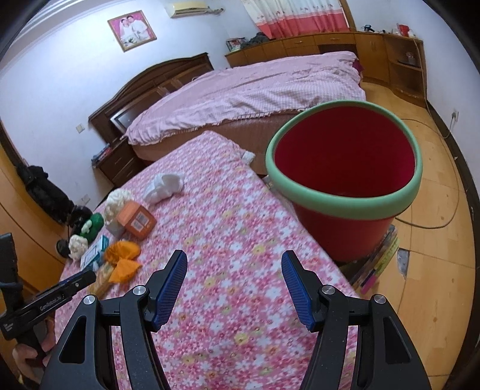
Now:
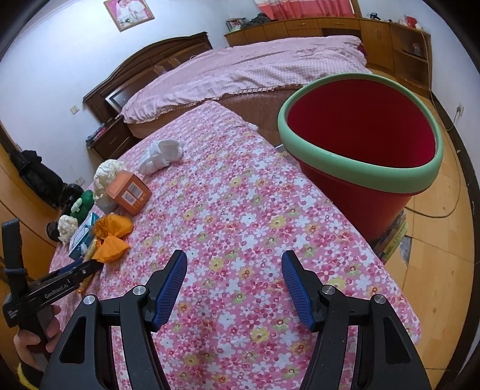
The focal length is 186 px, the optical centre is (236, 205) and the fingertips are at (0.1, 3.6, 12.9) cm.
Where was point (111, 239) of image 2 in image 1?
[123, 261]
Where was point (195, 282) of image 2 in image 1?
[193, 297]
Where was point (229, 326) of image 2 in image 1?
[218, 332]
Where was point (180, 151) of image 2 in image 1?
[181, 184]
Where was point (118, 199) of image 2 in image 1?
[128, 226]
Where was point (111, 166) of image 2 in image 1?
[120, 196]
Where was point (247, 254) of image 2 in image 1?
[233, 275]
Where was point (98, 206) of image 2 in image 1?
[108, 230]
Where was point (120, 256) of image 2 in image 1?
[133, 275]
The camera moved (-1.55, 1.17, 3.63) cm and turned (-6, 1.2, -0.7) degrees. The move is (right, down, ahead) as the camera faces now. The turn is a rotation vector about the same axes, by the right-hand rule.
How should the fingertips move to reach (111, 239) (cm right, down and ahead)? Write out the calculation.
Match in image 1: (123, 261)
Lens distortion: too large to triangulate
Depth ≈ 19.2 cm
Right of the camera ≈ -15.6 cm
Down from the camera ≈ 4.2 cm
From the fingertips = (right, down, depth) - fingertips = (-15.6, 4.2, 19.2) - (0.1, 3.6, 12.9) = (-15.7, 0.6, 6.3) cm
Would closing now pinch that exact spot? no
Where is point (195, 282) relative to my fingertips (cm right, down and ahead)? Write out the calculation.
Match in image 1: (193, 297)
Lens distortion: too large to triangulate
Depth ≈ 14.3 cm
Right of the camera ≈ -3.4 cm
Down from the camera ≈ 6.5 cm
From the fingertips = (right, down, depth) - fingertips = (-3.4, 6.5, 14.3) - (0.1, 3.6, 12.9) = (-3.5, 2.9, 1.4) cm
Would closing now pinch that exact spot? no
